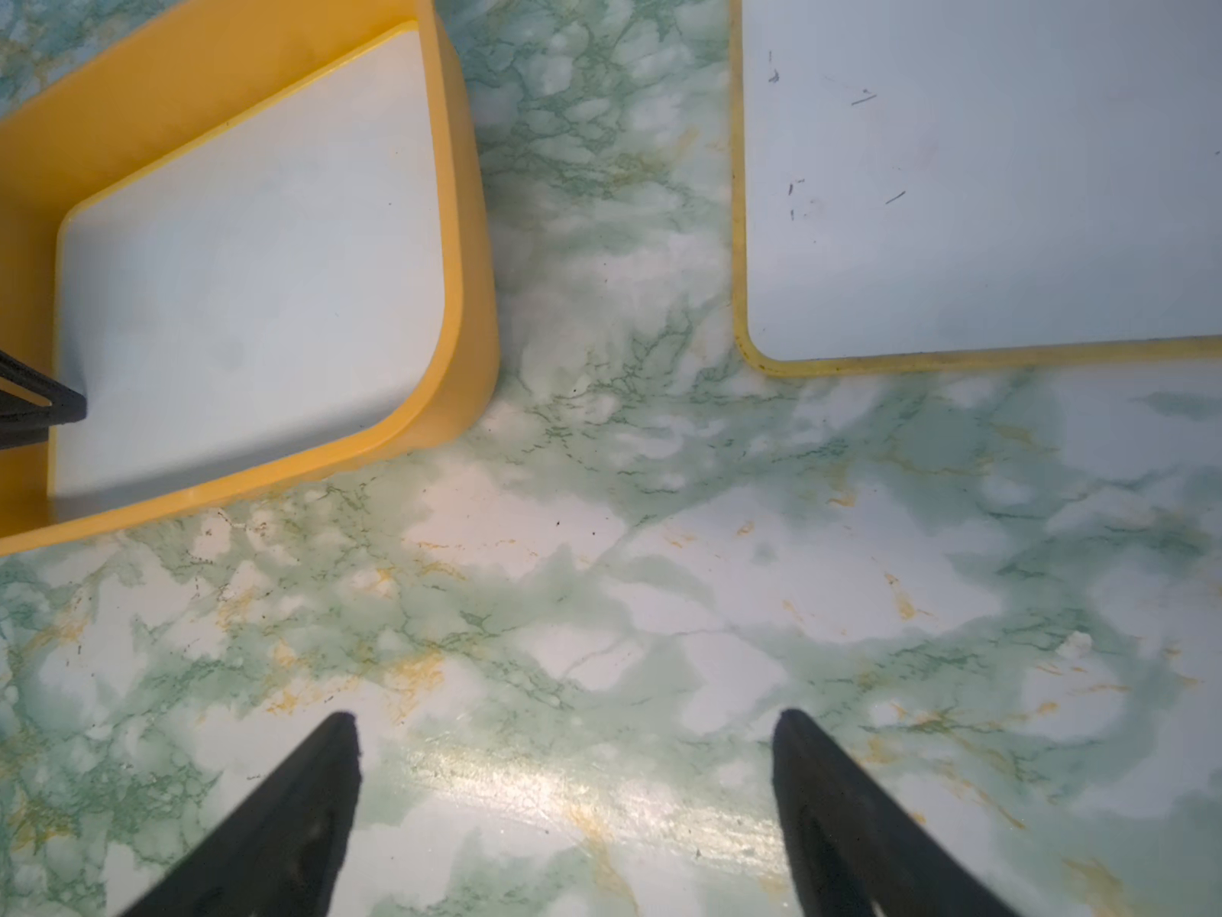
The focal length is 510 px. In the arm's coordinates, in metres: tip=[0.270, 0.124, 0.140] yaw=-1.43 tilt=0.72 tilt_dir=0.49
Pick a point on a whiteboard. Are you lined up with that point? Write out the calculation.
Whiteboard: pixel (999, 163)
Spot straight below the gripper: (637, 643)
Offset right in the picture ≈ 0.148 m
Offset up in the picture ≈ 0.176 m
Picture right, in the arm's axes = (cos(yaw), sin(yaw)) = (cos(-1.43), sin(-1.43)) = (0.140, -0.990)
Picture up, in the arm's axes = (-sin(yaw), cos(yaw)) = (0.990, 0.140)
Move = offset right * picture right + offset up * picture up = 0.148 * (0.140, -0.990) + 0.176 * (0.990, 0.140) = (0.195, -0.122) m
New position = tip + move = (0.270, 0.124) + (0.195, -0.122) = (0.465, 0.002) m
Distance to move = sqrt(0.195^2 + (-0.122)^2) = 0.230 m
Lined up (within 0.02 m)? 0.230 >= 0.02, so no
